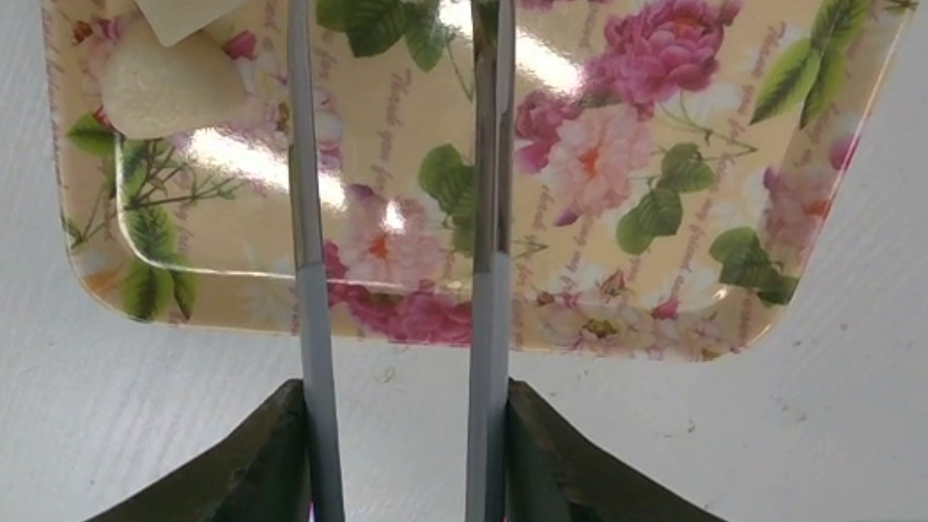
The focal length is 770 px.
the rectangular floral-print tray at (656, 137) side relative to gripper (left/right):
right
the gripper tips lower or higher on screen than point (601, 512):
higher
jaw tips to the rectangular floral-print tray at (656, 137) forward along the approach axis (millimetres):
94
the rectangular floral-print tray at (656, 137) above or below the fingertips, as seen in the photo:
above
